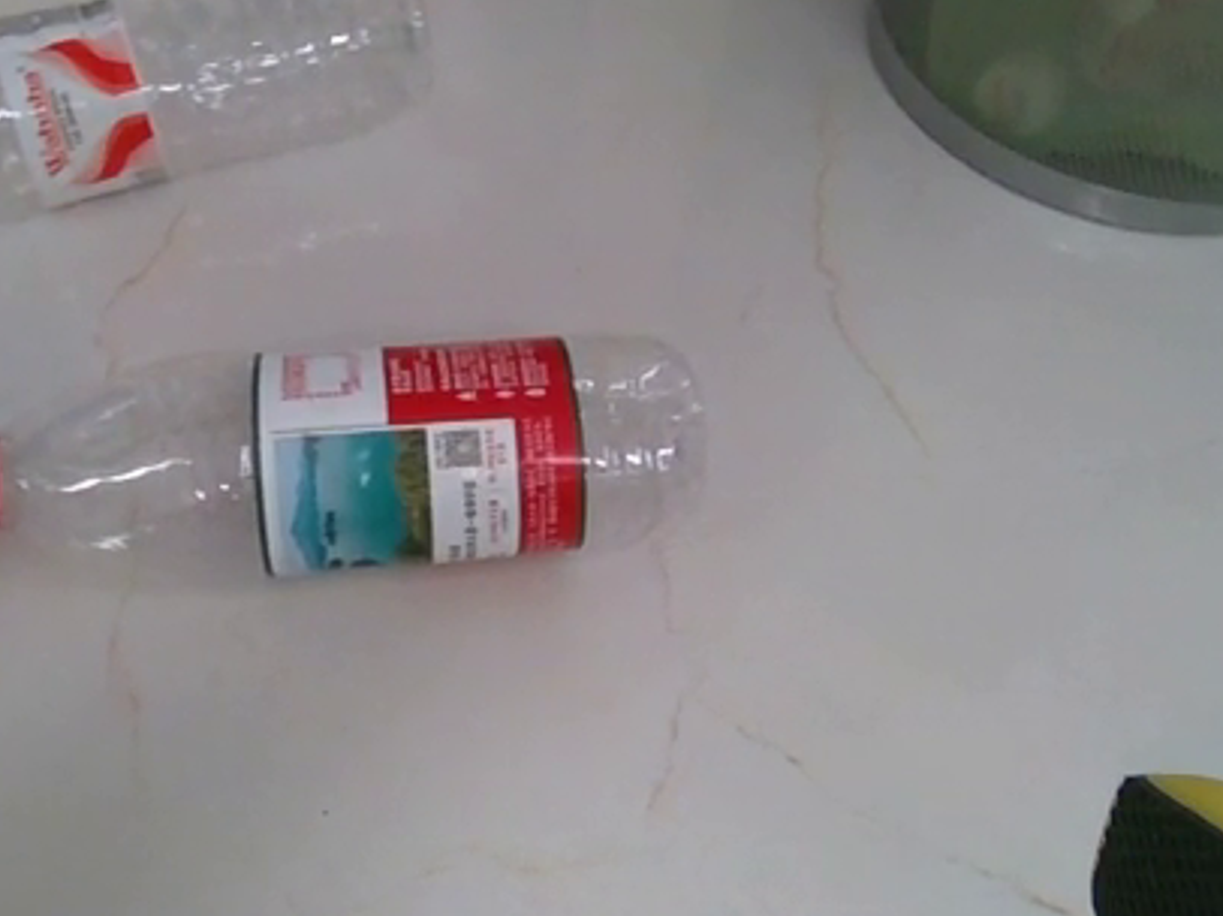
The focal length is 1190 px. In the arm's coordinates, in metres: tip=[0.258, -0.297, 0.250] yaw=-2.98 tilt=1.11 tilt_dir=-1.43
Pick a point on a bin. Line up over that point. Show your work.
Bin: at (1028, 161)
Where the gripper would land: below the image
Error right in the image ≈ 0.217 m
Error up in the image ≈ 0.327 m
Image right, in the arm's axes = (cos(yaw), sin(yaw)) = (cos(-2.98), sin(-2.98)) = (-0.987, -0.161)
Image up, in the arm's axes = (-sin(yaw), cos(yaw)) = (0.161, -0.987)
Move = error right * image right + error up * image up = 0.217 * (-0.987, -0.161) + 0.327 * (0.161, -0.987) = (-0.162, -0.358) m
Goal = tip + move = (0.258, -0.297) + (-0.162, -0.358) = (0.096, -0.655) m
Distance to move = sqrt((-0.162)^2 + (-0.358)^2) = 0.393 m
Already lined up (within 0.02 m)? 0.393 >= 0.02, so no
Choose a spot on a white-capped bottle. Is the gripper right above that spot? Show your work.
White-capped bottle: at (125, 91)
Where the gripper would land: below the image
Error right in the image ≈ -0.122 m
Error up in the image ≈ 0.307 m
Image right, in the arm's axes = (cos(yaw), sin(yaw)) = (cos(-2.98), sin(-2.98)) = (-0.987, -0.161)
Image up, in the arm's axes = (-sin(yaw), cos(yaw)) = (0.161, -0.987)
Move = error right * image right + error up * image up = -0.122 * (-0.987, -0.161) + 0.307 * (0.161, -0.987) = (0.170, -0.283) m
Goal = tip + move = (0.258, -0.297) + (0.170, -0.283) = (0.428, -0.580) m
Distance to move = sqrt(0.170^2 + (-0.283)^2) = 0.330 m
Lined up (within 0.02 m)? 0.330 >= 0.02, so no
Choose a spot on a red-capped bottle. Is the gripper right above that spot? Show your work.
Red-capped bottle: at (396, 468)
Where the gripper would land: below the image
Error right in the image ≈ -0.021 m
Error up in the image ≈ 0.154 m
Image right, in the arm's axes = (cos(yaw), sin(yaw)) = (cos(-2.98), sin(-2.98)) = (-0.987, -0.161)
Image up, in the arm's axes = (-sin(yaw), cos(yaw)) = (0.161, -0.987)
Move = error right * image right + error up * image up = -0.021 * (-0.987, -0.161) + 0.154 * (0.161, -0.987) = (0.046, -0.149) m
Goal = tip + move = (0.258, -0.297) + (0.046, -0.149) = (0.304, -0.446) m
Distance to move = sqrt(0.046^2 + (-0.149)^2) = 0.156 m
Lined up (within 0.02 m)? 0.156 >= 0.02, so no
